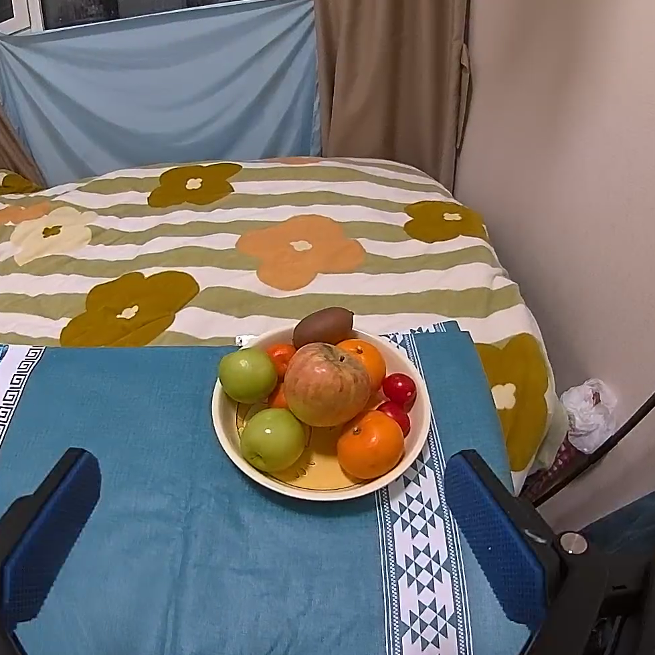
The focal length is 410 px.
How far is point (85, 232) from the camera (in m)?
1.030
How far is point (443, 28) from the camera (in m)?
1.003
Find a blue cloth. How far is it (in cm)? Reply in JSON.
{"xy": [202, 550], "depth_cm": 30.2}
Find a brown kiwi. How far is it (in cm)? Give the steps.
Location: (322, 324)
Edge pixels: (293, 329), (352, 323)
Size in the image = √((352 - 293)² + (329 - 323)²) = 59 px
Physical size ≈ 5.9 cm
Distance from the camera = focal length × physical size / size in the image = 410 × 5.9 / 59 = 41.0 cm
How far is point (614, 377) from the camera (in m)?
0.628
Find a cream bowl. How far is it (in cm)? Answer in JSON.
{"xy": [416, 440], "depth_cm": 32.9}
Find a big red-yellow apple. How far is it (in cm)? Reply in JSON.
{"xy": [327, 385], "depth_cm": 30.3}
